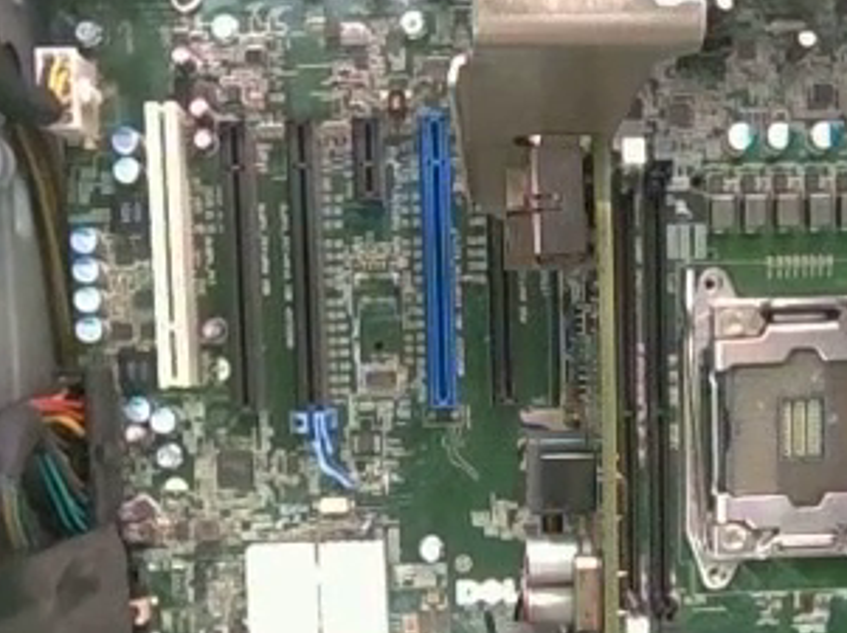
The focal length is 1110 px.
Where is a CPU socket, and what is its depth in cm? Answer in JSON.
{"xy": [797, 400], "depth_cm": 35.5}
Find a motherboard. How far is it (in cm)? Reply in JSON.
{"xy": [361, 395], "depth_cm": 35.3}
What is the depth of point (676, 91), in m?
0.348
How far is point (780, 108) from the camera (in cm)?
34.9
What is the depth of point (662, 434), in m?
0.356
